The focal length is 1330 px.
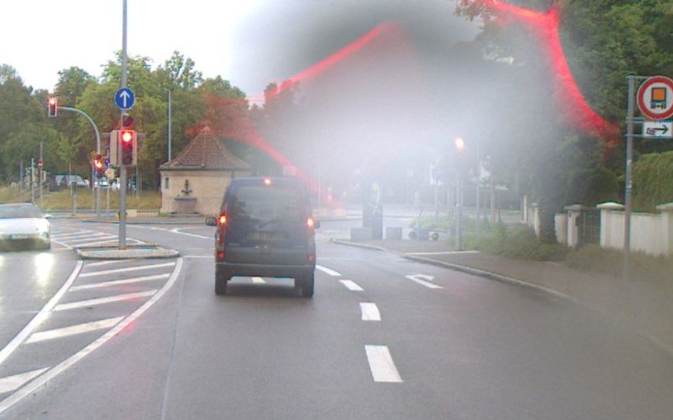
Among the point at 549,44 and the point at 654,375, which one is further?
the point at 549,44

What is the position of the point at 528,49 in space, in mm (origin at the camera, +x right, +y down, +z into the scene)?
(4509, -3612, 31809)

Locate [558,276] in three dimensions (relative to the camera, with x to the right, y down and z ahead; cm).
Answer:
(433, 123, 2641)

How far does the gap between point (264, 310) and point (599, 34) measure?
16.8m

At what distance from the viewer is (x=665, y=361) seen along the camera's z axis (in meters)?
13.6

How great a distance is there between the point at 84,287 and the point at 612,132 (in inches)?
737

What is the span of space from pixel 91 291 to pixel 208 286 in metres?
2.07

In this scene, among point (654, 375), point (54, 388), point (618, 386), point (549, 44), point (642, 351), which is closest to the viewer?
point (54, 388)

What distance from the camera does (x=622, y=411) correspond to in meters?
10.3

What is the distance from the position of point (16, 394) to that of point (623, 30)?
26450mm

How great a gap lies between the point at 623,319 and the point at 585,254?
11.5 metres

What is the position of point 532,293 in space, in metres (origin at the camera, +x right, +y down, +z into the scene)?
(3.37, 1.37, 23.30)

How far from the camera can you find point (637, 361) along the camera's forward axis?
13.4 meters

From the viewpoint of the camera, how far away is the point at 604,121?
3198cm

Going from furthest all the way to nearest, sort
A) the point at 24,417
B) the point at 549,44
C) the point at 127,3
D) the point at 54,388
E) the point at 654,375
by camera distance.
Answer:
the point at 127,3
the point at 549,44
the point at 654,375
the point at 54,388
the point at 24,417

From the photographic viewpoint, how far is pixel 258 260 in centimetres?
2073

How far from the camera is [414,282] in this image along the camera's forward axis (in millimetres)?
25521

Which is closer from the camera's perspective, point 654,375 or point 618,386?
point 618,386

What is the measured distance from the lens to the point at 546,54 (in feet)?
104

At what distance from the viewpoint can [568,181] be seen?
3592 cm

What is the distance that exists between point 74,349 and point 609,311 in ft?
27.2

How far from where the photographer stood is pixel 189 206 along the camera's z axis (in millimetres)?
74726

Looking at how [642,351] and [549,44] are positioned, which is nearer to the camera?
[642,351]
